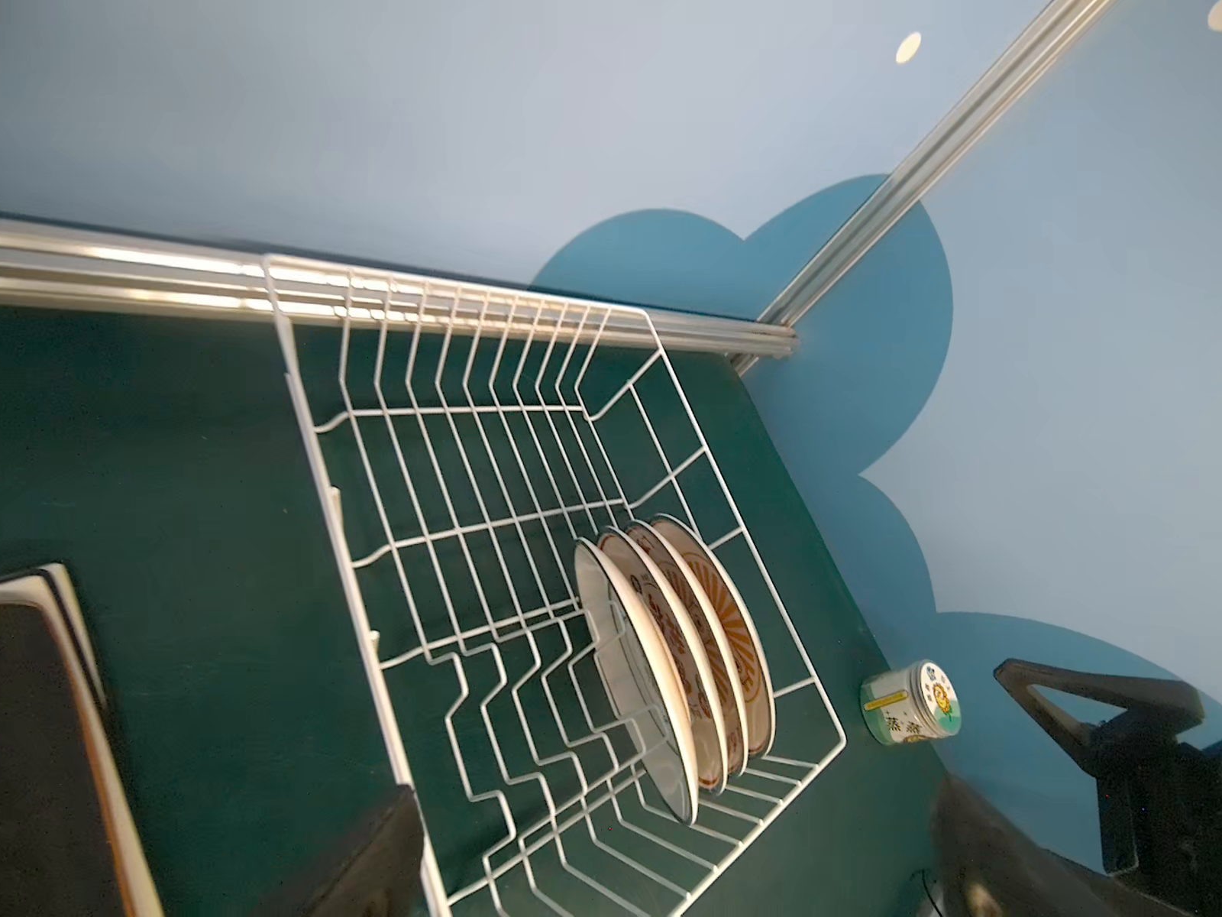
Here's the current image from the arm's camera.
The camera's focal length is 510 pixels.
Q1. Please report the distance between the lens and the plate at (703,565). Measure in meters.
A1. Approximately 0.354 meters

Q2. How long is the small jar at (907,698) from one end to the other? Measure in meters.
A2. Approximately 0.112 meters

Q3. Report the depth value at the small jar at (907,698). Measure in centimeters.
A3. Approximately 61.3 centimeters

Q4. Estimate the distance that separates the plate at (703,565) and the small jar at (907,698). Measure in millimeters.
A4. Approximately 406 millimeters

